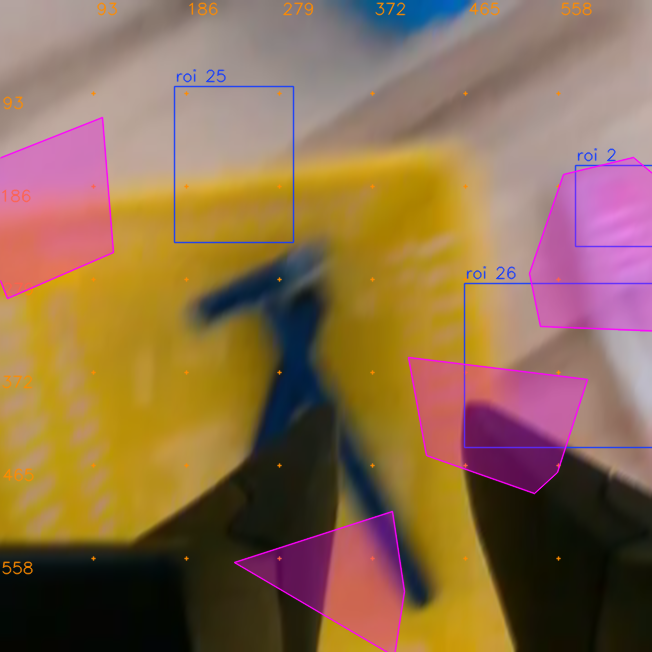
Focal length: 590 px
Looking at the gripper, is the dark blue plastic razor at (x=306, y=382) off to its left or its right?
Left
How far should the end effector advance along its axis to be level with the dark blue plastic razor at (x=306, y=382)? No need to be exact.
6cm
